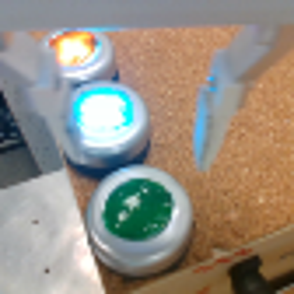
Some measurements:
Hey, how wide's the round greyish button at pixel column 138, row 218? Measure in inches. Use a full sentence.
To grasp the round greyish button at pixel column 138, row 218, the gripper must open about 2.4 inches.

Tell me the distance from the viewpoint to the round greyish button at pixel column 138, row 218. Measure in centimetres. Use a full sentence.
Seen from the camera, the round greyish button at pixel column 138, row 218 lies at a depth of 22.2 centimetres.

